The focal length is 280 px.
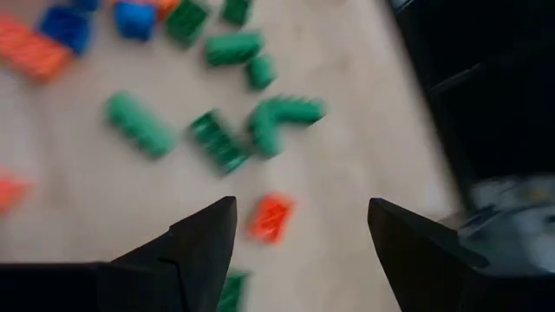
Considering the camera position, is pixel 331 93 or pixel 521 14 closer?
pixel 331 93

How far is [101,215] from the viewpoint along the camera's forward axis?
0.247m

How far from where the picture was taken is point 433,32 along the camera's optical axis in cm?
126.9

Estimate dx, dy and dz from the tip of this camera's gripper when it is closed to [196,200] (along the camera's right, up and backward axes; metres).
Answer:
(-0.093, -0.025, -0.174)

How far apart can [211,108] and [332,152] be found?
161 millimetres

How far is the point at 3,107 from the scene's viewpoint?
0.235 meters

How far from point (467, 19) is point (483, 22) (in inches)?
2.37

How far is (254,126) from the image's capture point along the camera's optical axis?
0.305 metres

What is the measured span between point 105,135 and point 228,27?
189mm

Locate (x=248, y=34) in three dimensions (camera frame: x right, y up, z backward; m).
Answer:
(-0.033, 0.138, -0.313)

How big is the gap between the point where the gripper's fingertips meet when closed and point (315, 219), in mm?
234

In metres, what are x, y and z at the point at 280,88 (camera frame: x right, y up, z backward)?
(0.003, 0.087, -0.352)

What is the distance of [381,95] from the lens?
422 millimetres

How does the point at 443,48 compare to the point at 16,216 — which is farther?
the point at 443,48

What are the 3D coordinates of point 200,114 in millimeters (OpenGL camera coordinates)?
(-84, 47, -303)

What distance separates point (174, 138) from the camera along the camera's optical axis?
11.29 inches

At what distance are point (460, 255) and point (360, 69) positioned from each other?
39.3 centimetres

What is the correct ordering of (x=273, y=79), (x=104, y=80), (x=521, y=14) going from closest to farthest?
(x=104, y=80) < (x=273, y=79) < (x=521, y=14)

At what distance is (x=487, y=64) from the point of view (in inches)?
46.31

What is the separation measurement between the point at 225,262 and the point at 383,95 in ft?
1.317

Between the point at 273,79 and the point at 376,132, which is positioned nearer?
the point at 273,79

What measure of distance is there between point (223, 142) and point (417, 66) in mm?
359

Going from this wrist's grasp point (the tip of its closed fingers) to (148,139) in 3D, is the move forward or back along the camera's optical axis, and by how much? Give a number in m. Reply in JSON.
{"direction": "forward", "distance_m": 0.138}

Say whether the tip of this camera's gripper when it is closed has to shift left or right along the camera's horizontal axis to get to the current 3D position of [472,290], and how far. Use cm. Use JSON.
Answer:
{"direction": "right", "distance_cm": 3.0}

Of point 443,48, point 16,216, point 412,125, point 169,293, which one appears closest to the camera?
point 169,293

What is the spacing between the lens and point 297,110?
31.7 centimetres

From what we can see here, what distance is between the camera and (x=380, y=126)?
0.408 m
